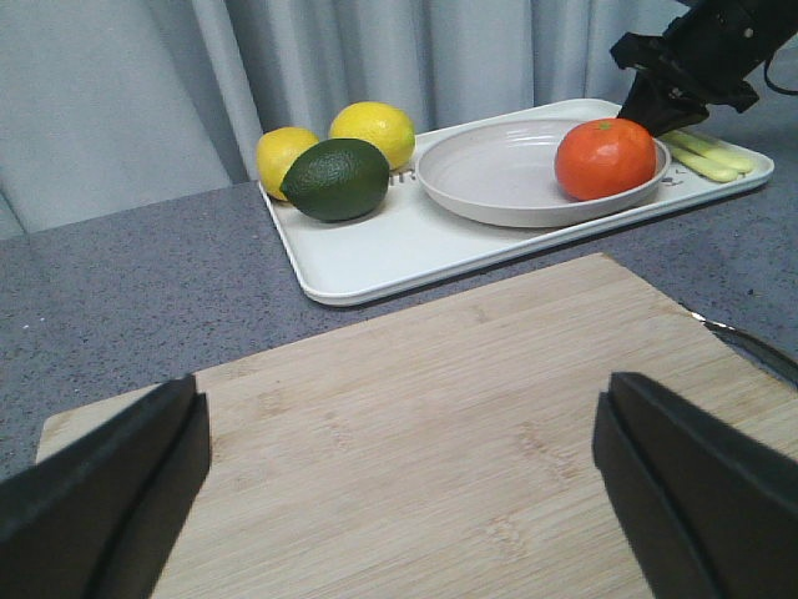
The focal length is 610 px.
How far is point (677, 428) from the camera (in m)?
0.083
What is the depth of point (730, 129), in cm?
58.0
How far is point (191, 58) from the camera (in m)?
0.576
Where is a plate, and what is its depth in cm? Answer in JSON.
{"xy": [489, 174], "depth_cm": 54.4}
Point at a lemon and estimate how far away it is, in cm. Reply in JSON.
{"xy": [378, 124], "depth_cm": 54.7}
